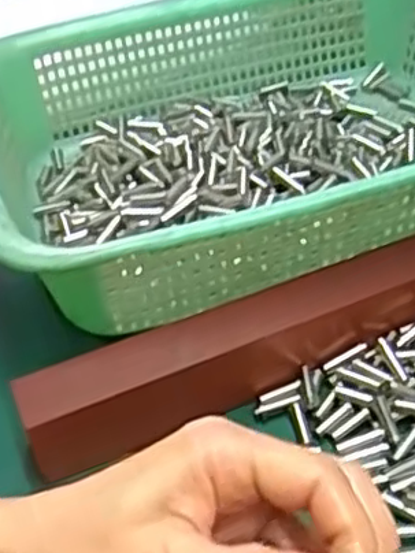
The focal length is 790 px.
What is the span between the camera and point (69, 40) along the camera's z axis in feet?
1.546

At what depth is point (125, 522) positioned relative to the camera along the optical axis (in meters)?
0.226

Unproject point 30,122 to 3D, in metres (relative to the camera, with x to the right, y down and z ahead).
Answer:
(-0.101, -0.088, 0.462)

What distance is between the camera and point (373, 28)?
1.676 feet

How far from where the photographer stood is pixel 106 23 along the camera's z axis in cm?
47.3

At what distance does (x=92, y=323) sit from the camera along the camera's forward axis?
0.354 meters

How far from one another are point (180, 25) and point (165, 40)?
0.042ft

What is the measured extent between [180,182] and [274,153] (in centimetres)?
5.4

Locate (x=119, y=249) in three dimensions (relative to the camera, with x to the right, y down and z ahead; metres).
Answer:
(-0.034, -0.010, 0.307)

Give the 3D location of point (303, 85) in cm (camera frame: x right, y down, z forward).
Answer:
(6.2, -12.4, 51.5)

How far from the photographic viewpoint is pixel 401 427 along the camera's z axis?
0.326 meters

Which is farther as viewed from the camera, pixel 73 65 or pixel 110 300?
pixel 73 65

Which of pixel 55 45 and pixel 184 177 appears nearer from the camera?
pixel 184 177

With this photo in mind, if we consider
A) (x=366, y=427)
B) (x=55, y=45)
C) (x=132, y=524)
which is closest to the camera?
(x=132, y=524)

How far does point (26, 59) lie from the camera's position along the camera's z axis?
463mm

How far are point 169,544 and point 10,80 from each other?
1.022 feet

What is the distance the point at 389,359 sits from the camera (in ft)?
1.117

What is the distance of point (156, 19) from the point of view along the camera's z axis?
48.0cm

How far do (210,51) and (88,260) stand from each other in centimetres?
24.0

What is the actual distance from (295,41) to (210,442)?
33.9cm

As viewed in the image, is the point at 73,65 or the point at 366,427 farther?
the point at 73,65

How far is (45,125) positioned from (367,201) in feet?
0.718

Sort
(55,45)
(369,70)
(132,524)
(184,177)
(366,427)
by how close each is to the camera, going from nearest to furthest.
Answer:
(132,524) → (366,427) → (184,177) → (55,45) → (369,70)
